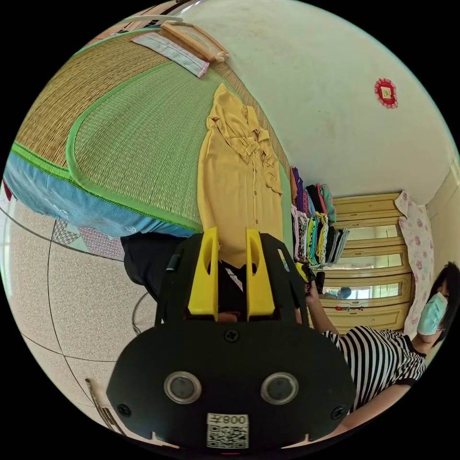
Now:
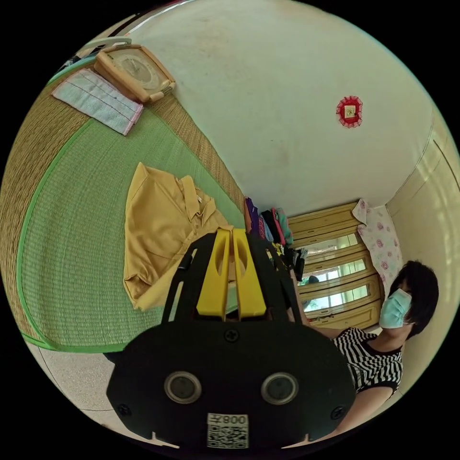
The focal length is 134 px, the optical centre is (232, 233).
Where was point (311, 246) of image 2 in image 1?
[353, 229]
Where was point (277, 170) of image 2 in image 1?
[324, 142]
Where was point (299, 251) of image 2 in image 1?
[341, 231]
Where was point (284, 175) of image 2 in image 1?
[330, 148]
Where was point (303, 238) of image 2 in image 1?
[346, 220]
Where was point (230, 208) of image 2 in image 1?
[279, 168]
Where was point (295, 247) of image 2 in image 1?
[338, 227]
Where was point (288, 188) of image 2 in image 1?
[334, 163]
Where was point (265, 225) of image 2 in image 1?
[309, 199]
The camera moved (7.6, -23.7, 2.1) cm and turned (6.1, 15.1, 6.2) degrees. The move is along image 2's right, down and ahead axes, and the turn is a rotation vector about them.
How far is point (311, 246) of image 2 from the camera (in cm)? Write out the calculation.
In image 1: (353, 229)
Lens distortion: too large to triangulate
Depth by eye ≈ 194.8 cm
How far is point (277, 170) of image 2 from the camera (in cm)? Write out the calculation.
In image 1: (324, 142)
Lens distortion: too large to triangulate
Depth by eye ≈ 124.2 cm
